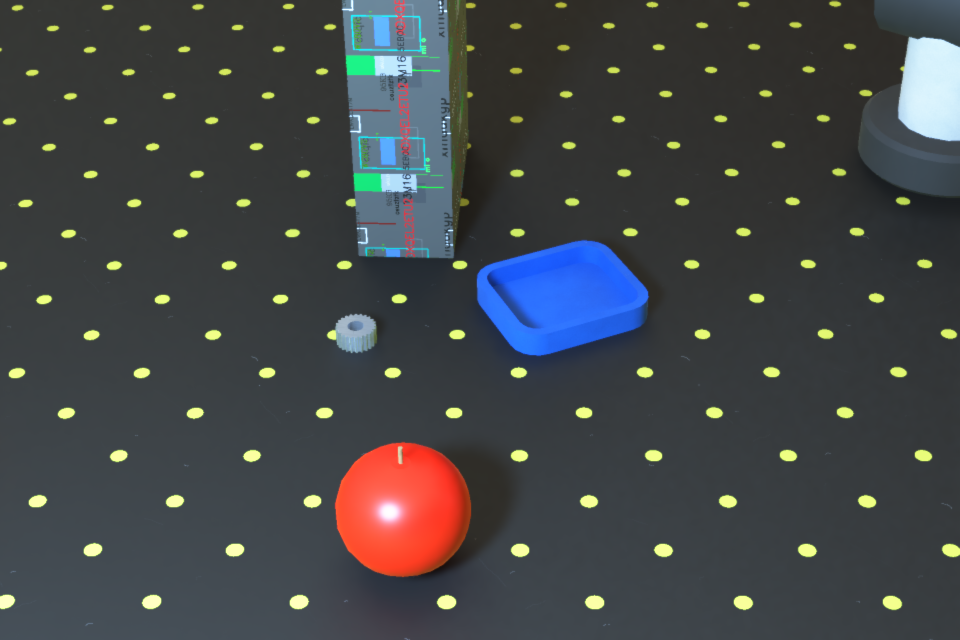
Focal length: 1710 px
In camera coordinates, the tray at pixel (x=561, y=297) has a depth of 113 cm.
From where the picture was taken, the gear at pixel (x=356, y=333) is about 108 cm away.
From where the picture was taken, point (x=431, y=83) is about 109 cm away.
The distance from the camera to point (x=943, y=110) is 121 cm.
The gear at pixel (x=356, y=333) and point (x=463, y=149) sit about 22 cm from each other.
